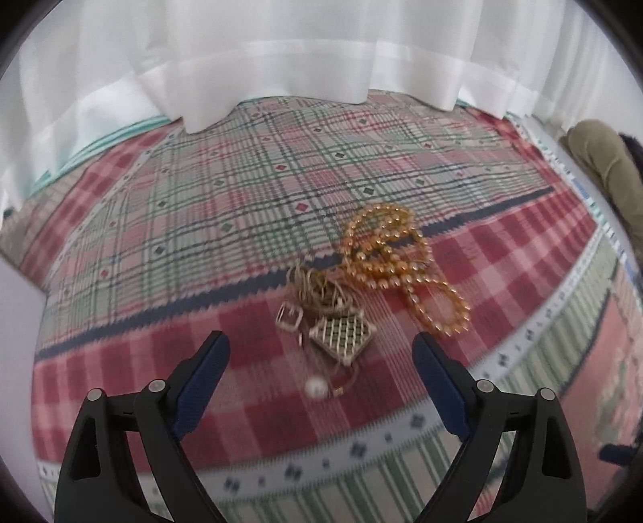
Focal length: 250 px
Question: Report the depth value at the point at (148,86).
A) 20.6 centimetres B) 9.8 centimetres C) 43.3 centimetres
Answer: A

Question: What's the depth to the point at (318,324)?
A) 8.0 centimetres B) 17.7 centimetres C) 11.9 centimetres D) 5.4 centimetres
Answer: C

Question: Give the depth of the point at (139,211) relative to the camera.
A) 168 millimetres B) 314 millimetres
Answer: A

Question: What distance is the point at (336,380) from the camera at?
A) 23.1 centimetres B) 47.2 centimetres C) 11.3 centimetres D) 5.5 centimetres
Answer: C

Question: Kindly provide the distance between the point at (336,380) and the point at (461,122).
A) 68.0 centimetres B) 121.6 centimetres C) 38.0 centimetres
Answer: C

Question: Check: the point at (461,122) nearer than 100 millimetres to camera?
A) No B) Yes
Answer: A

